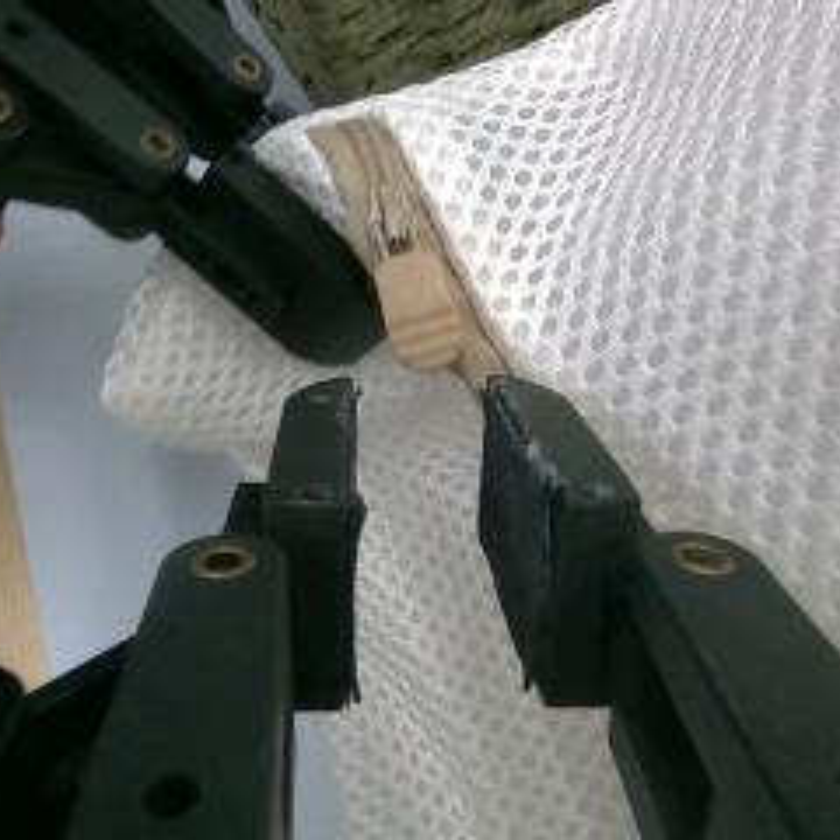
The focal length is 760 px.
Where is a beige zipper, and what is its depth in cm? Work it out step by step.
Pixel: (435, 334)
Endpoints: (371, 271), (440, 237)
Size in pixels = √((440 − 371)² + (271 − 237)²) = 77 px
Real size ≈ 1.2 cm
Depth = focal length × real size ÷ size in pixels = 760 × 1.2 ÷ 77 = 11.8 cm
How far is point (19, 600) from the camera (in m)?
0.210
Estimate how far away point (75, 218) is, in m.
0.271
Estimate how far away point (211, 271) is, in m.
0.122
